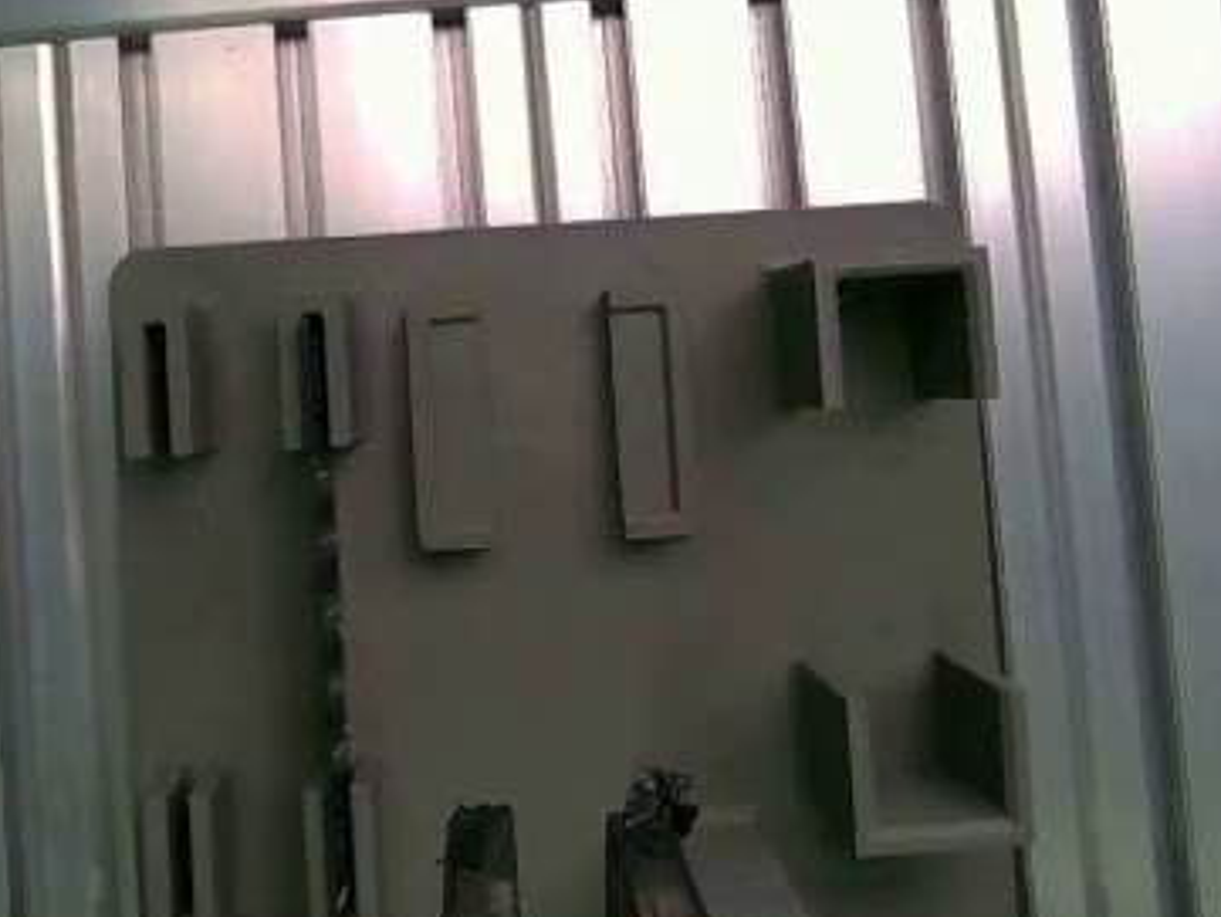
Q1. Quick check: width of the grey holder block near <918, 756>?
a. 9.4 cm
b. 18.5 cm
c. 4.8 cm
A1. c. 4.8 cm

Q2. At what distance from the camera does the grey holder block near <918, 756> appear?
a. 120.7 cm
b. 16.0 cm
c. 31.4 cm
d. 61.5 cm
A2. c. 31.4 cm

